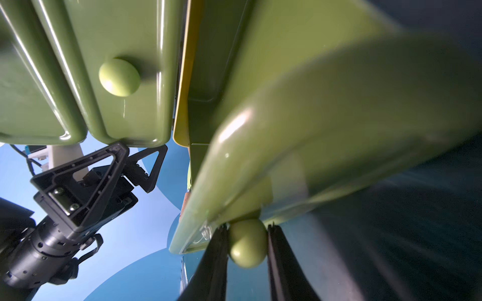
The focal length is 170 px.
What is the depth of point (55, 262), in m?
0.201
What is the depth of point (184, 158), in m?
0.658
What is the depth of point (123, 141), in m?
0.181
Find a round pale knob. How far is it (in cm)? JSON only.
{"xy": [119, 77], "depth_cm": 10.9}
